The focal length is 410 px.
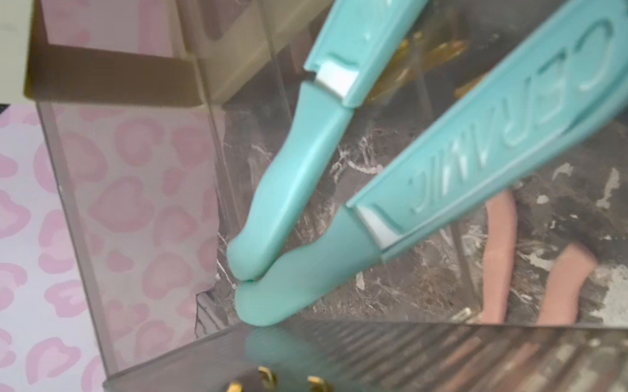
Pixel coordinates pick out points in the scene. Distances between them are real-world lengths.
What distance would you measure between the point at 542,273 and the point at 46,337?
594mm

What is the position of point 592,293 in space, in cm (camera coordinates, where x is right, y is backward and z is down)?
(15.3, -20.9, 5.0)

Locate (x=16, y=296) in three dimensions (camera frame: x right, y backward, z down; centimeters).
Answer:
(-35.9, -51.3, 11.6)

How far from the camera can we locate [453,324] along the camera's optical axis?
0.891 ft

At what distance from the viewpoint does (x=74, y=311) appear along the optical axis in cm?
55.8

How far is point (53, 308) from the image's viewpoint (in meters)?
0.542

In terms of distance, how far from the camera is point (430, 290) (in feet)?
0.967

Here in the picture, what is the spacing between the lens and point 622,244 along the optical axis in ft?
0.648

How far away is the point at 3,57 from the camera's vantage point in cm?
13.5

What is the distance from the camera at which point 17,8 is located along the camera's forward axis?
12.3cm

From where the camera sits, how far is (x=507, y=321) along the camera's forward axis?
24.7cm

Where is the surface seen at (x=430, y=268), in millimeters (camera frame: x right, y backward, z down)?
(88, -294, 51)

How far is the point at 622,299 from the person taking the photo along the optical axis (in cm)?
19.8
